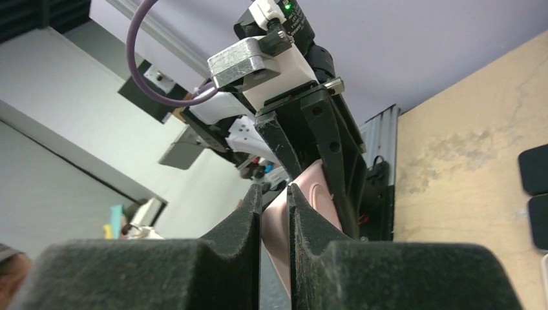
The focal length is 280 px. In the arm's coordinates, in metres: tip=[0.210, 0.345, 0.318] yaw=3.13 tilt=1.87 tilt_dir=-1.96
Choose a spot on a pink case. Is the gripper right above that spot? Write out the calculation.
Pink case: pixel (318, 190)
Where the gripper would land: below the picture
Offset right in the picture ≈ -0.006 m
Offset up in the picture ≈ 0.055 m
Picture right, in the arm's axes = (cos(yaw), sin(yaw)) = (cos(3.13), sin(3.13)) = (-1.000, 0.012)
Picture up, in the arm's axes = (-sin(yaw), cos(yaw)) = (-0.012, -1.000)
Move = offset right · picture right + offset up · picture up = -0.006 · (-1.000, 0.012) + 0.055 · (-0.012, -1.000) = (0.005, -0.055) m
Goal = tip + move = (0.210, 0.345) + (0.005, -0.055) = (0.215, 0.290) m
Distance to move = √(0.005² + (-0.055)²) = 0.055 m
Lined up (within 0.02 m)? 0.055 ≥ 0.02, so no
